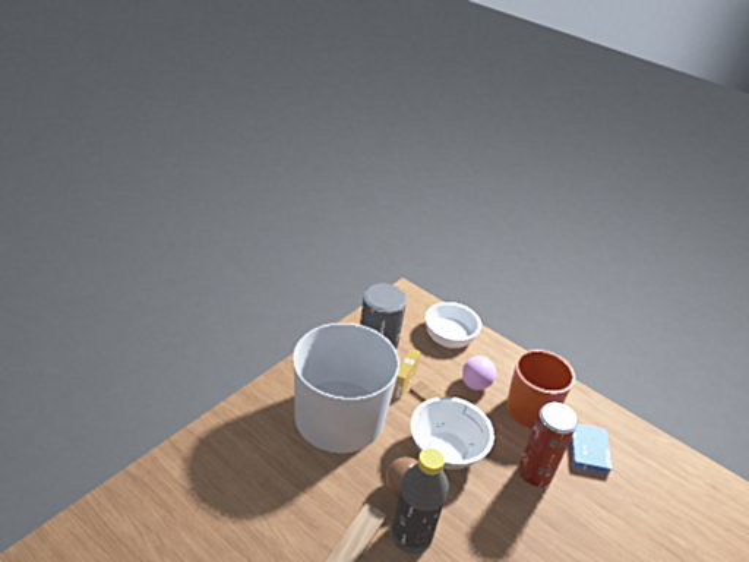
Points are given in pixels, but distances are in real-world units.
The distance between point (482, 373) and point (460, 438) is 11.6 centimetres.
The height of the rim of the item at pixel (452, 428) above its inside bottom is 4.7 centimetres.
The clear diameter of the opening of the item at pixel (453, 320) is 9.4 centimetres.
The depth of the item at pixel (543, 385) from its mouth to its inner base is 9.1 centimetres.
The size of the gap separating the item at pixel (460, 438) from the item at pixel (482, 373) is 6.9 centimetres.
